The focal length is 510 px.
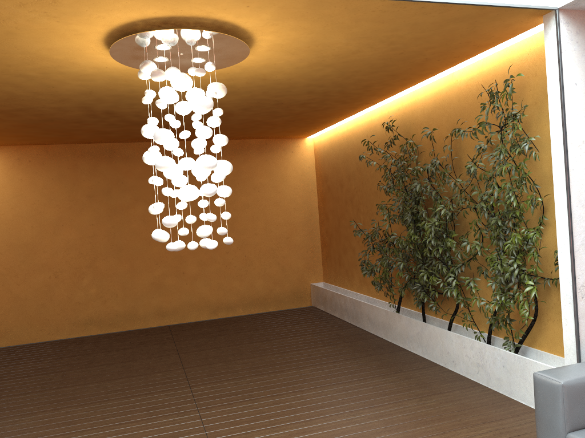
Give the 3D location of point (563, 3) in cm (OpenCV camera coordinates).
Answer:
(186, -149, 349)

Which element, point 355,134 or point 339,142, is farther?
point 339,142

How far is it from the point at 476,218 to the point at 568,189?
4.56ft

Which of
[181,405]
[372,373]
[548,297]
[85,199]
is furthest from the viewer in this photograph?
[85,199]

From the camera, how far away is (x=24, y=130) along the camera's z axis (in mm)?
6541

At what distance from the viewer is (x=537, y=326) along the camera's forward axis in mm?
4264

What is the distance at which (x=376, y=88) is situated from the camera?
5587mm

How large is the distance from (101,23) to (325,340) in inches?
184

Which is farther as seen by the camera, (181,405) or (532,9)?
(181,405)

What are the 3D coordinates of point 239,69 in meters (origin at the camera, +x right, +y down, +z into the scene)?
(-0.47, -1.32, 4.46)

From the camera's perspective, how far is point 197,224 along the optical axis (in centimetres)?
844

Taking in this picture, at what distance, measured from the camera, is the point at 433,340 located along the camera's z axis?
17.5ft

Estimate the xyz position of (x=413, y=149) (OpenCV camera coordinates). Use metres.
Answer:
(1.27, -0.73, 5.31)

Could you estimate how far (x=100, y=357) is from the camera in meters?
6.50

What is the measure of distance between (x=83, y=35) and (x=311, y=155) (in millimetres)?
5912

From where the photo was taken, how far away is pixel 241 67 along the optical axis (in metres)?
4.41

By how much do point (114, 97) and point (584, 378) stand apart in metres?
4.65

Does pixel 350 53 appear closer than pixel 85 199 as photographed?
Yes

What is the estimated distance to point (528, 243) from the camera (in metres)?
3.99

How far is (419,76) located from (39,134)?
199 inches

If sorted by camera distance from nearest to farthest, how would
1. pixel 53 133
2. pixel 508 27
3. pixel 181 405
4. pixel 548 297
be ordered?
pixel 508 27, pixel 548 297, pixel 181 405, pixel 53 133

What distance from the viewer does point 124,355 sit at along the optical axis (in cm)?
656

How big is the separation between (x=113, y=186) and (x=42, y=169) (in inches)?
41.3
